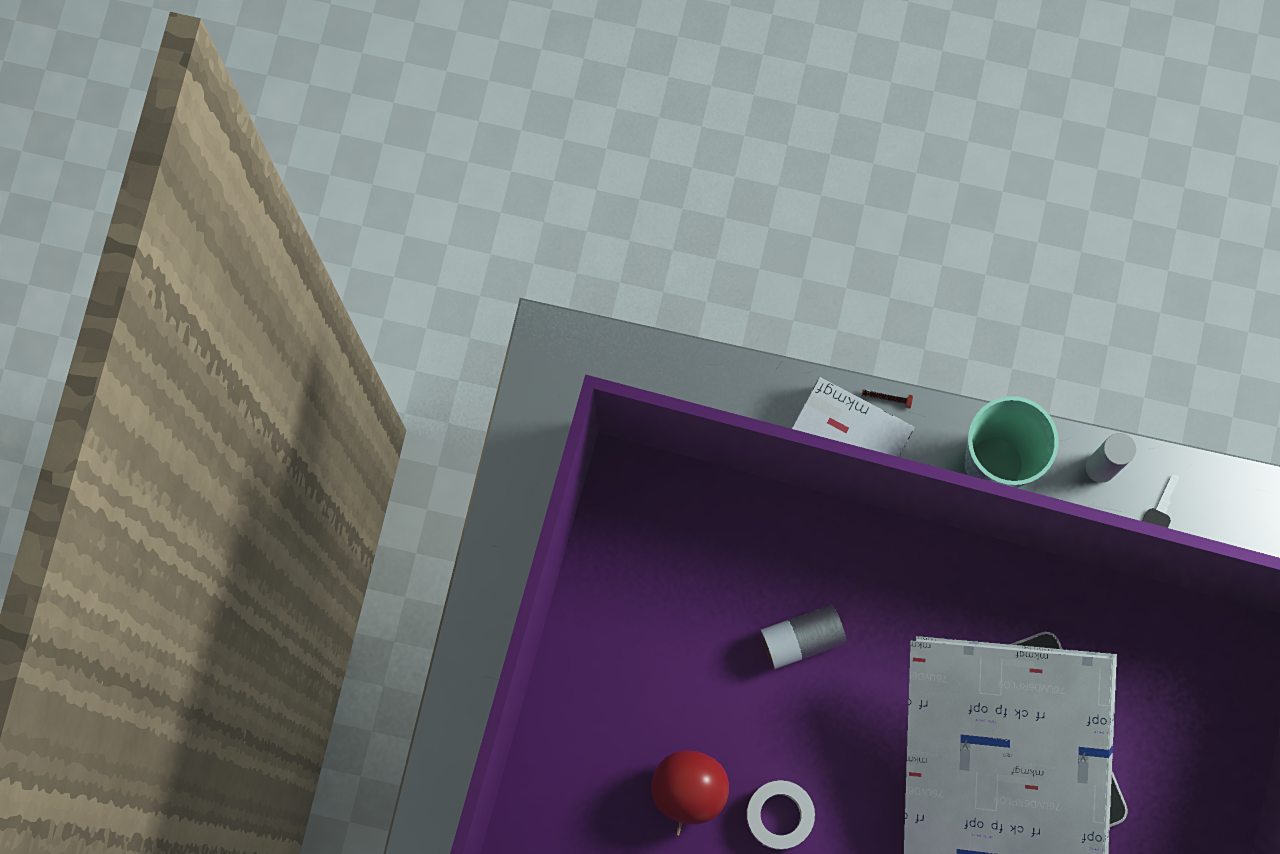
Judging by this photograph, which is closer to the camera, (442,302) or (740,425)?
(740,425)

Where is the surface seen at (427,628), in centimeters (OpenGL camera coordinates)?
(-24.1, -22.8, -273.1)

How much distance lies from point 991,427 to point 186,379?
2.115 feet

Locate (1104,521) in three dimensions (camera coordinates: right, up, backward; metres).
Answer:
(0.341, -0.069, -1.769)

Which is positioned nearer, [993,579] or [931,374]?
[993,579]

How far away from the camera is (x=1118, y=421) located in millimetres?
2775

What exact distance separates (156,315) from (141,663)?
30.0cm

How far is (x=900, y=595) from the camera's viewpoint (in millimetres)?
1926

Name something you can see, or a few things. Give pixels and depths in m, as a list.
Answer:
- key (1162, 506): 1.940 m
- cylinder (1111, 457): 1.869 m

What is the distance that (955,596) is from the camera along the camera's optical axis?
6.319 feet

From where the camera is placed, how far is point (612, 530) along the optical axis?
193.8cm

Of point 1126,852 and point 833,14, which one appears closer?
point 1126,852

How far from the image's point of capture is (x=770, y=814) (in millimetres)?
1892

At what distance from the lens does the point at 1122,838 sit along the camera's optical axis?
1888 mm

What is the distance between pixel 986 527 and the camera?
1903 millimetres

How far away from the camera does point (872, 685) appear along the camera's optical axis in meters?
1.912

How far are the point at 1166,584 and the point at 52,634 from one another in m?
0.902

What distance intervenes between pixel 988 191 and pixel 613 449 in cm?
102.3
